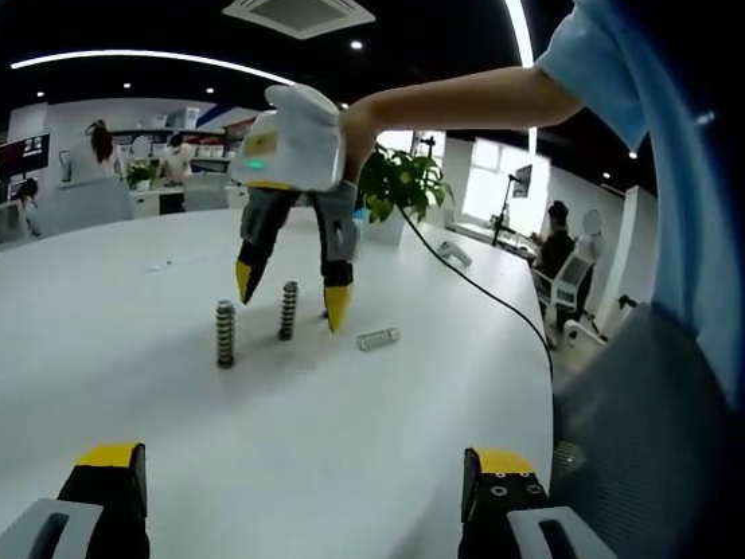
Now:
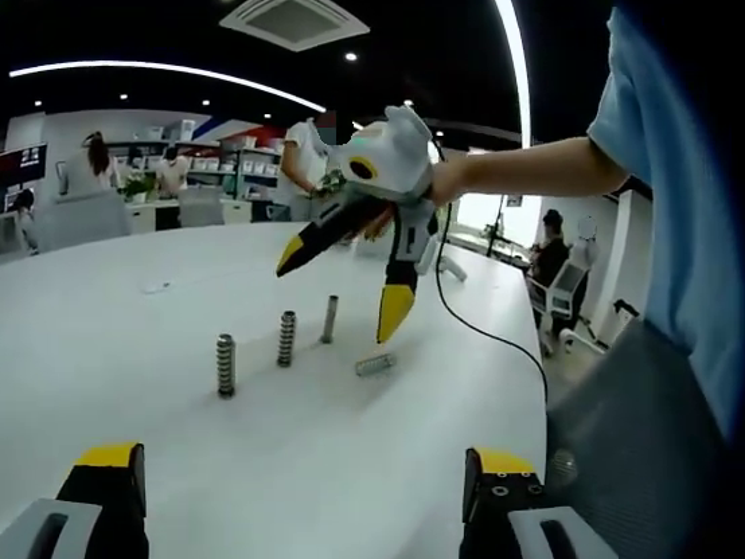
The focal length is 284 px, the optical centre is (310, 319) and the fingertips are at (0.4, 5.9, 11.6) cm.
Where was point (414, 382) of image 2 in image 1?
[419, 359]
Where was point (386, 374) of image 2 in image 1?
[390, 350]
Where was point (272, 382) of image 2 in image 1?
[273, 355]
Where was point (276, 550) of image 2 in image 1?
[275, 531]
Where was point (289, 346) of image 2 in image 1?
[291, 317]
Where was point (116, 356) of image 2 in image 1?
[116, 332]
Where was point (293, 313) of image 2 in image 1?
[295, 283]
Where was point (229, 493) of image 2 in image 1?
[227, 469]
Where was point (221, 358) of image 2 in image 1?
[220, 325]
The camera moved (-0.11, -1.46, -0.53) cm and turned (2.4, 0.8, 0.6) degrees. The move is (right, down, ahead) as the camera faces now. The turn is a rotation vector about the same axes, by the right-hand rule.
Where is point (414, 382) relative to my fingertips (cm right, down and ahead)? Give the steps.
Same point in image 1: (419, 359)
Lens distortion: too large to triangulate
Depth ~ 29.1 cm
Right of the camera ~ 11.4 cm
Down from the camera ~ 6.9 cm
Offset = (right, down, depth) - fingertips = (11.4, 6.9, 29.1) - (0.4, 5.9, 11.6) = (11.0, 1.0, 17.5) cm
Between the fingers? no
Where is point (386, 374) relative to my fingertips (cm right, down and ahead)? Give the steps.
Same point in image 1: (390, 350)
Lens distortion: too large to triangulate
Depth ~ 29.9 cm
Right of the camera ~ 8.3 cm
Down from the camera ~ 6.1 cm
Offset = (right, down, depth) - fingertips = (8.3, 6.1, 29.9) - (0.4, 5.9, 11.6) = (7.9, 0.2, 18.3) cm
Between the fingers? no
